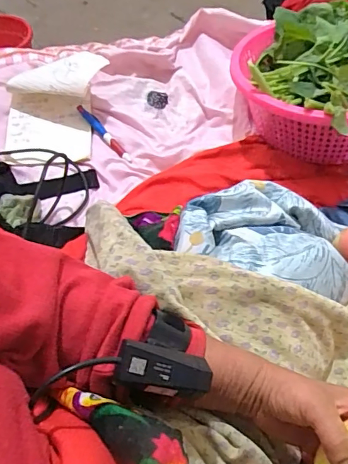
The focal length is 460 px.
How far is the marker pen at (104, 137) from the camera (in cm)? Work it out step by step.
Edges: (78, 105), (129, 162)
True size across the line of sight ≈ 12.3 cm
Size in pixels = √((129 - 78)² + (162 - 105)²) = 76 px
Distance from the camera = focal length × true size / size in pixels = 460 × 12.3 / 76 = 74.4 cm
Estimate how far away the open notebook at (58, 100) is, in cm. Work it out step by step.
Edges: (78, 52), (78, 162)
True size across the line of sight ≈ 17.0 cm
Size in pixels = 162 - 52 = 110 px
Distance from the camera = focal length × true size / size in pixels = 460 × 17.0 / 110 = 71.1 cm
